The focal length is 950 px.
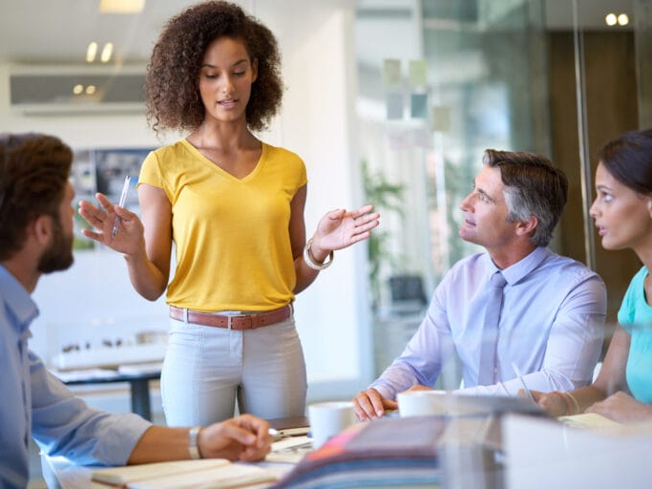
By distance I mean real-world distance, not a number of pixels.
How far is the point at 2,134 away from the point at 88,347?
4187 millimetres

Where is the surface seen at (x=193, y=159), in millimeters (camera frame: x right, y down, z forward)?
(-337, -215, 2426)

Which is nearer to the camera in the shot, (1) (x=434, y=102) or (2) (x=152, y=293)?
(2) (x=152, y=293)

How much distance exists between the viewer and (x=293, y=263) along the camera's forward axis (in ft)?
8.19

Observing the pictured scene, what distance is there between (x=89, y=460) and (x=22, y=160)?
20.7 inches

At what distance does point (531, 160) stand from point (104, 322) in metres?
3.65

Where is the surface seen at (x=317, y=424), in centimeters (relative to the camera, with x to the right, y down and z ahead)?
(-1, 28, 151)

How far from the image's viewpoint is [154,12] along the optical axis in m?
5.55

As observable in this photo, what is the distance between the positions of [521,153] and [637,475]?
1739mm

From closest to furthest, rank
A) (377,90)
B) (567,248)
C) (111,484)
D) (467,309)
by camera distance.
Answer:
(111,484), (467,309), (567,248), (377,90)

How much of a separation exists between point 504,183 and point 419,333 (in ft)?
1.54

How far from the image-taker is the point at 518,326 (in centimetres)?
226

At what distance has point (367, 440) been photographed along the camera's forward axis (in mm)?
1080

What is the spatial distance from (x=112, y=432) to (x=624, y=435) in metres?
0.98

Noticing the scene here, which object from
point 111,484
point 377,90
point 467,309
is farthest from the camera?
point 377,90

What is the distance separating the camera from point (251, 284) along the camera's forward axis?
2.31m

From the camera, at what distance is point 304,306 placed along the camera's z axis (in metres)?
6.14

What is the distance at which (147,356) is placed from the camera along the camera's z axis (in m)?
5.45

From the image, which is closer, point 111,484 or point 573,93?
point 111,484

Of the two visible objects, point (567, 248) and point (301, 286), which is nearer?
point (301, 286)

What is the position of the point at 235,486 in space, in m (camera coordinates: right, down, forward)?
(-0.13, 0.34, 1.32)

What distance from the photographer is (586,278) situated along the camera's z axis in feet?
7.31

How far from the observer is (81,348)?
5.54 meters
